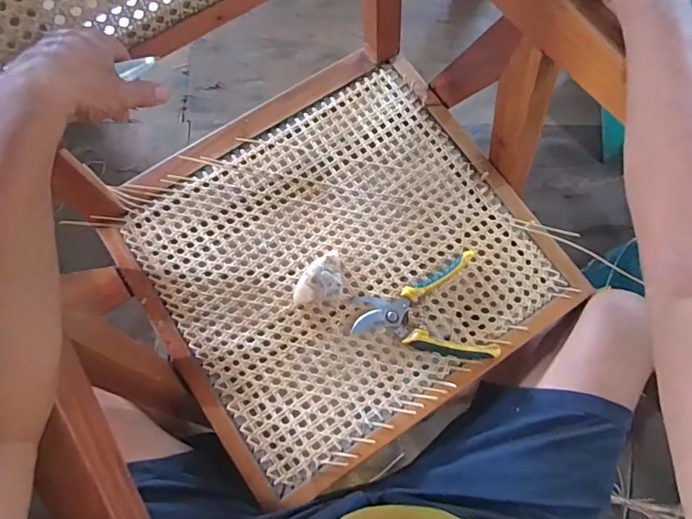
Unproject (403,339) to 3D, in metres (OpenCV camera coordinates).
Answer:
(0.074, 0.101, 0.575)

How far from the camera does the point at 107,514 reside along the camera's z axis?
0.968ft

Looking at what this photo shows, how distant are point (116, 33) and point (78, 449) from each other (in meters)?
0.361

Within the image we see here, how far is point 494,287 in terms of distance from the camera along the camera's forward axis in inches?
23.73

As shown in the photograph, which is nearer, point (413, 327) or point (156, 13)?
point (156, 13)

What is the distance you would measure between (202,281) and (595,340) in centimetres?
51.0

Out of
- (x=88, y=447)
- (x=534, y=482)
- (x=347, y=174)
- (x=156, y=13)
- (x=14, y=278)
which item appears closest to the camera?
(x=14, y=278)

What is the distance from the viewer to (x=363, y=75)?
2.206 ft

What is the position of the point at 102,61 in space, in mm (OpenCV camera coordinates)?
(-194, -158, 360)

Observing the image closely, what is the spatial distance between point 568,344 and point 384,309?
24.3 cm

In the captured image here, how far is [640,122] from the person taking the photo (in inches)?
13.43

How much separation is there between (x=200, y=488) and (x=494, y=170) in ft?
1.806

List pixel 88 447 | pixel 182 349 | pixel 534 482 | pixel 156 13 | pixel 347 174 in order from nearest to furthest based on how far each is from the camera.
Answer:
pixel 88 447, pixel 156 13, pixel 534 482, pixel 182 349, pixel 347 174

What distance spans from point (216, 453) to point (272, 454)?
7.0 centimetres

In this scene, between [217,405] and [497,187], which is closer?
[217,405]

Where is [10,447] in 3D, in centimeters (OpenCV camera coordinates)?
(-20.3, 11.4, 27.5)

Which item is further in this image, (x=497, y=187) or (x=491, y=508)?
(x=497, y=187)

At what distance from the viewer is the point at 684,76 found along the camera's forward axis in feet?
1.024

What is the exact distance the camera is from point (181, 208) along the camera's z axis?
0.619 meters

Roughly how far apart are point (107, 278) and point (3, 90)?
249mm

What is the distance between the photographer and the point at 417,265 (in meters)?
0.610

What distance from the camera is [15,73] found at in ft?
1.038

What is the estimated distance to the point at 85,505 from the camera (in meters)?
0.291
